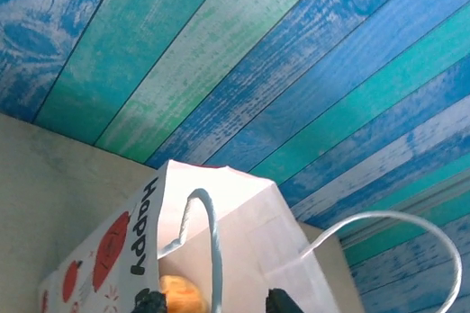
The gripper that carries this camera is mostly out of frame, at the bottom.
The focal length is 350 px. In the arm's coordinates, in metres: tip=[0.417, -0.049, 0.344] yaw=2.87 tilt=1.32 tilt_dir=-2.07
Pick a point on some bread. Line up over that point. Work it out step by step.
Bread: at (185, 300)
Going straight down, the gripper lands: below the image
Gap right in the image ≈ 0.124 m
Gap up in the image ≈ 0.110 m
Image right, in the arm's axes = (cos(yaw), sin(yaw)) = (cos(2.87), sin(2.87)) = (-0.963, 0.268)
Image up, in the arm's axes = (-sin(yaw), cos(yaw)) = (-0.268, -0.963)
Move = gap right · image right + gap up · image up = 0.124 · (-0.963, 0.268) + 0.110 · (-0.268, -0.963) = (-0.149, -0.073) m
New position = tip + move = (0.417, -0.049) + (-0.149, -0.073) = (0.268, -0.122) m
Distance to move = √((-0.149)² + (-0.073)²) = 0.166 m
Lined up to begin with (within 0.02 m)? 0.166 ≥ 0.02, so no
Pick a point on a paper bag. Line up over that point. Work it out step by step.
Paper bag: at (95, 289)
Going straight down, the gripper lands: below the image
Gap right in the image ≈ 0.024 m
Gap up in the image ≈ 0.076 m
Image right, in the arm's axes = (cos(yaw), sin(yaw)) = (cos(2.87), sin(2.87)) = (-0.963, 0.268)
Image up, in the arm's axes = (-sin(yaw), cos(yaw)) = (-0.268, -0.963)
Move = gap right · image right + gap up · image up = 0.024 · (-0.963, 0.268) + 0.076 · (-0.268, -0.963) = (-0.043, -0.067) m
New position = tip + move = (0.417, -0.049) + (-0.043, -0.067) = (0.374, -0.116) m
Distance to move = √((-0.043)² + (-0.067)²) = 0.080 m
Lined up to begin with (within 0.02 m)? 0.080 ≥ 0.02, so no
